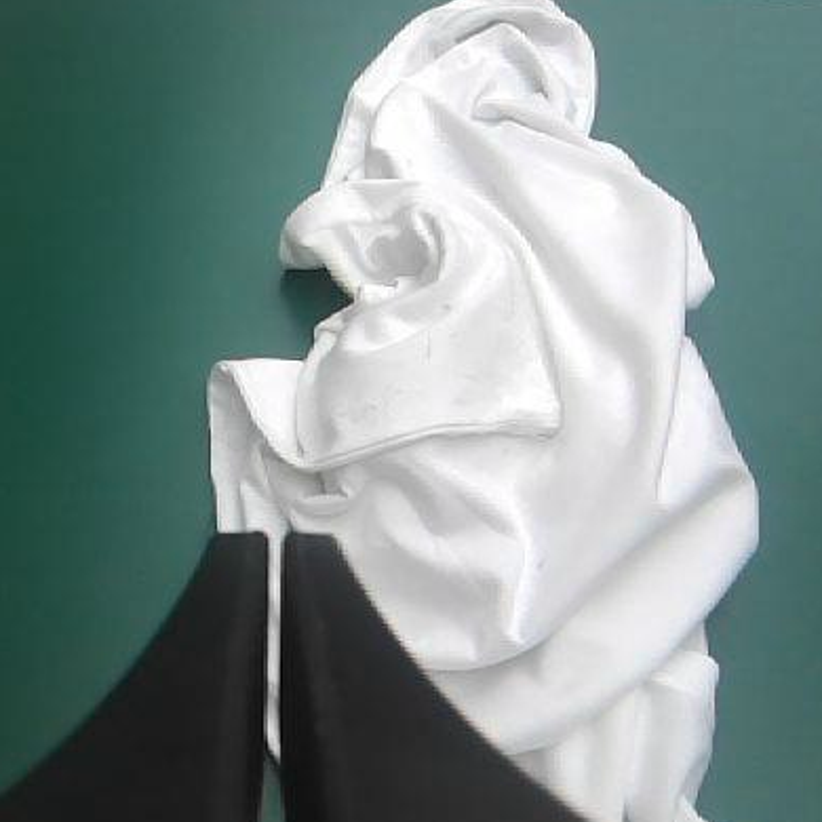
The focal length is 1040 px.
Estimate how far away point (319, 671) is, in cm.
8.7
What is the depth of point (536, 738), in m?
0.37
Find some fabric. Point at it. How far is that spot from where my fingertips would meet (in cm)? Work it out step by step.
Where the fingertips would meet: pixel (272, 606), depth ≈ 12.2 cm
Fabric: pixel (504, 435), depth ≈ 42.9 cm
Ahead = object depth - fingertip depth = 42.9 - 12.2 = 30.7 cm
Right of the fingertips ≈ 9.9 cm
Down from the fingertips ≈ 1.0 cm
Distance = √(ahead² + right² + down²) = √(30.7² + 9.9² + 1.0²) = 32.3 cm
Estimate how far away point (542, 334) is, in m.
0.46
